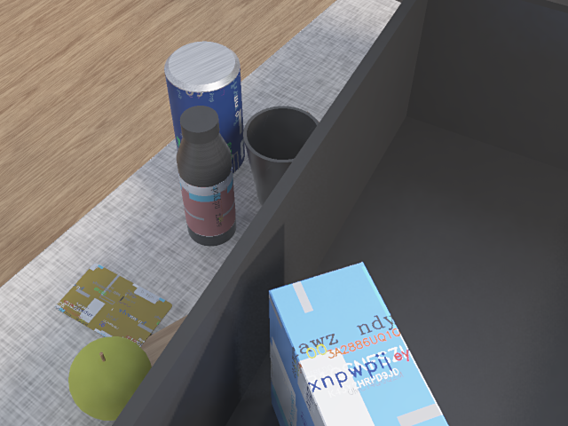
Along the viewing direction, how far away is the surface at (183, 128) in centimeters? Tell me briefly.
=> 56.0 cm.
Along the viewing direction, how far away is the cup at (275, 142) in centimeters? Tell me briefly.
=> 67.9 cm.
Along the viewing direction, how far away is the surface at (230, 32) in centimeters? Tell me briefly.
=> 227.2 cm.
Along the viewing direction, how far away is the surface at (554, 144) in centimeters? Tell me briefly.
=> 69.8 cm.
